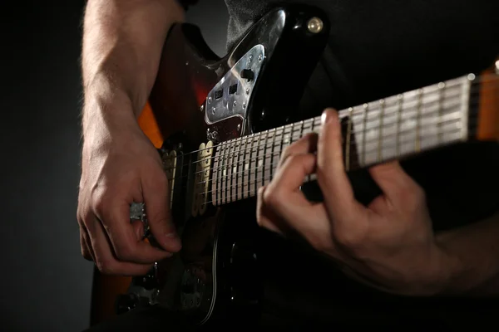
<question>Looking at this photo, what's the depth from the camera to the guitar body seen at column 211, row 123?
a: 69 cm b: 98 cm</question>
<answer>a: 69 cm</answer>
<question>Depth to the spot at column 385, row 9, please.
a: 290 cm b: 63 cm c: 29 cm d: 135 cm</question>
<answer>b: 63 cm</answer>
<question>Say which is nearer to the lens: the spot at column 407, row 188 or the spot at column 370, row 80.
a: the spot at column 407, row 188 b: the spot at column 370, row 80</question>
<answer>a: the spot at column 407, row 188</answer>
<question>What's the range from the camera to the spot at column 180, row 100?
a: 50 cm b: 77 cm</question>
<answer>b: 77 cm</answer>
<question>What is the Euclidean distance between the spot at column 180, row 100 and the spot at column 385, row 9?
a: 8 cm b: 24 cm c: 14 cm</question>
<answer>b: 24 cm</answer>
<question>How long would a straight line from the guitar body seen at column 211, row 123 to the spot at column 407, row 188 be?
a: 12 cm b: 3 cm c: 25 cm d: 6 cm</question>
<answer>c: 25 cm</answer>
